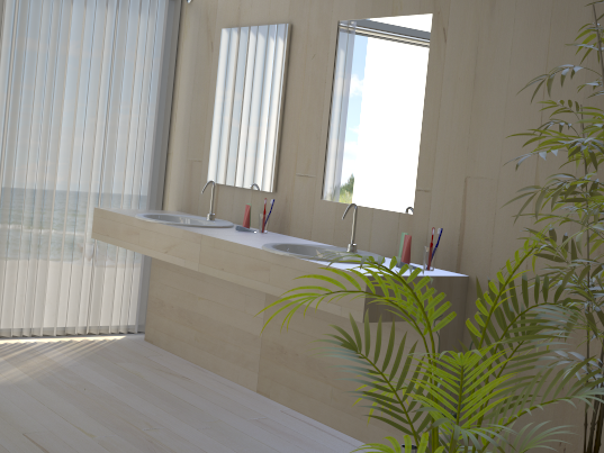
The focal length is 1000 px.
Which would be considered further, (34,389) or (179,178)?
(179,178)

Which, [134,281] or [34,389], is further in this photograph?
[134,281]

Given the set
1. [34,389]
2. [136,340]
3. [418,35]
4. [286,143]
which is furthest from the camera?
[136,340]

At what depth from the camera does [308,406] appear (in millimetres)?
4612

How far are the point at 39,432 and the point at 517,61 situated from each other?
7.79 feet

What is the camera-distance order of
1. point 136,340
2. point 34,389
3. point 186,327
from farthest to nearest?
point 136,340
point 186,327
point 34,389

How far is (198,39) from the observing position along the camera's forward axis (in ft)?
19.0

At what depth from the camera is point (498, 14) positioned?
12.8 feet

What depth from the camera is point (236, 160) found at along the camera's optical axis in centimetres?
538

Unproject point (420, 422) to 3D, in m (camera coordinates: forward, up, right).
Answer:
(4.02, -0.77, 0.47)

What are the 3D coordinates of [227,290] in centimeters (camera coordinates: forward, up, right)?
(520, -33, -39)

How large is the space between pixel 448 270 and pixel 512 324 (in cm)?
163

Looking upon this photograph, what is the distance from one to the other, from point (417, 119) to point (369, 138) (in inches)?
12.8

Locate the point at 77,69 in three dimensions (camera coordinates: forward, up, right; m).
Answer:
(5.53, 0.88, -1.26)

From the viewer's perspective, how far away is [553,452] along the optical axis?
3.66 m

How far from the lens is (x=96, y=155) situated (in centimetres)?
570

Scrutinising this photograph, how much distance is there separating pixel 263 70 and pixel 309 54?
37 centimetres

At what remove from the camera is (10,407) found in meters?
4.28

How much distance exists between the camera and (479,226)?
3.97 metres

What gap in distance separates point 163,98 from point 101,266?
3.48 feet

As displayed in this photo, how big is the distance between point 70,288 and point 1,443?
1.99m

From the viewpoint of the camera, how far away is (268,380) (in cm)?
488

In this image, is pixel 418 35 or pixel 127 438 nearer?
pixel 127 438
